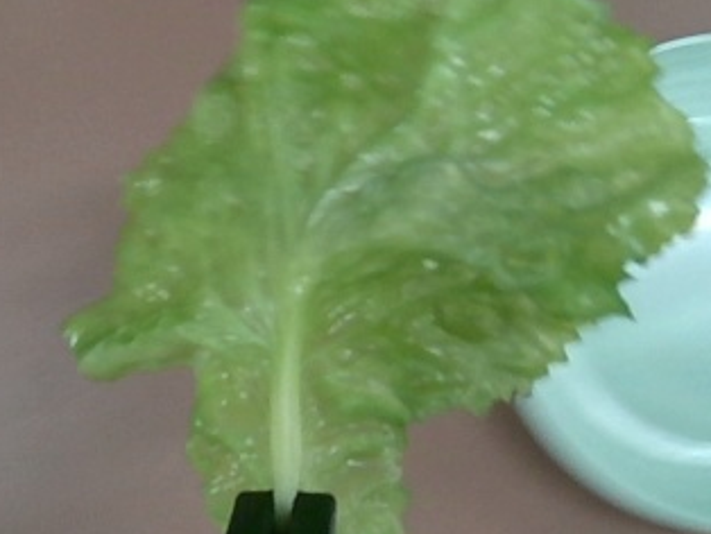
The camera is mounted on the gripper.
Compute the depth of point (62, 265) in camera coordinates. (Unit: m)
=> 0.371
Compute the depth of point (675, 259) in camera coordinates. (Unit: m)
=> 0.364
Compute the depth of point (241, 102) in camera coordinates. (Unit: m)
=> 0.168
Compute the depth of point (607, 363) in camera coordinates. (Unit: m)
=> 0.359
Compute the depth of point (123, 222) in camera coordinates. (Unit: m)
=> 0.373
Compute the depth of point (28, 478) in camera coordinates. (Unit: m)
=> 0.366
